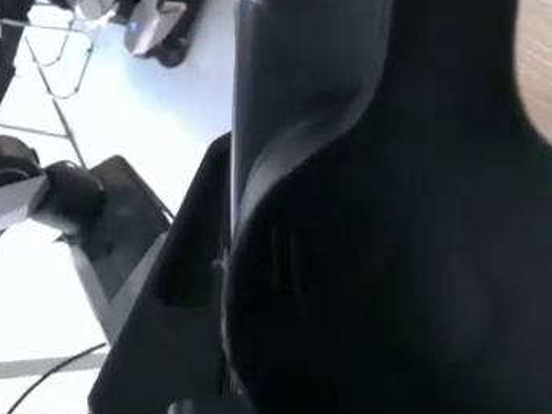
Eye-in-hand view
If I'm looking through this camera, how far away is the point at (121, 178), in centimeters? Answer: 60.9 centimeters.
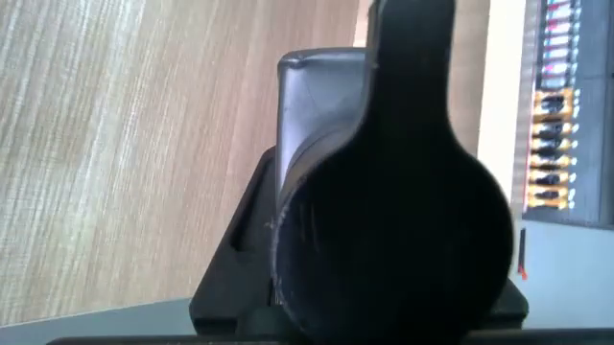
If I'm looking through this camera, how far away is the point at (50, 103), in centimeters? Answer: 20.9 centimeters.
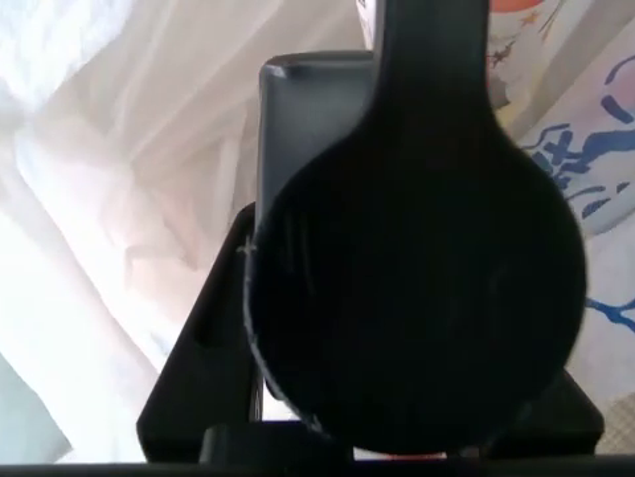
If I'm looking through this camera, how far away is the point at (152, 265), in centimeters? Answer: 15.6 centimeters.
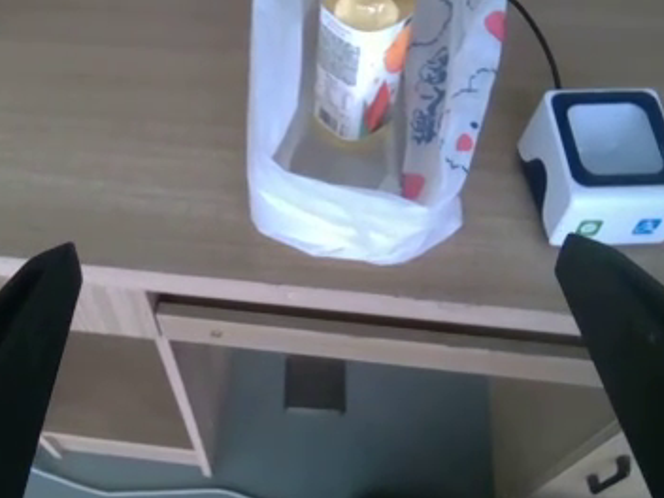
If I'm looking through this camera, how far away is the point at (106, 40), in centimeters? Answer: 59.6 centimeters.
